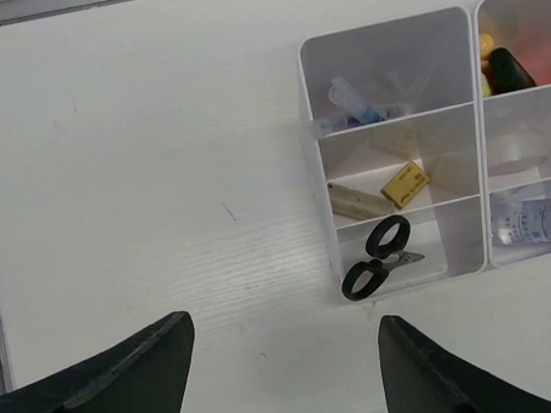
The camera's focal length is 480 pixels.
Taking the yellow eraser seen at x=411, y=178 as zero, is the gripper's sideways error toward the camera's right or left? Format: JSON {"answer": "left"}
Sideways bump of the yellow eraser with the gripper: trailing edge is left or right, camera view? Format: JSON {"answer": "left"}
